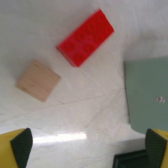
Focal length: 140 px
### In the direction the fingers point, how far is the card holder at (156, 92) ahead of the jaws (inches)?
3.2 inches

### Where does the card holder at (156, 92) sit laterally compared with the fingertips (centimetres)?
8.5 centimetres right

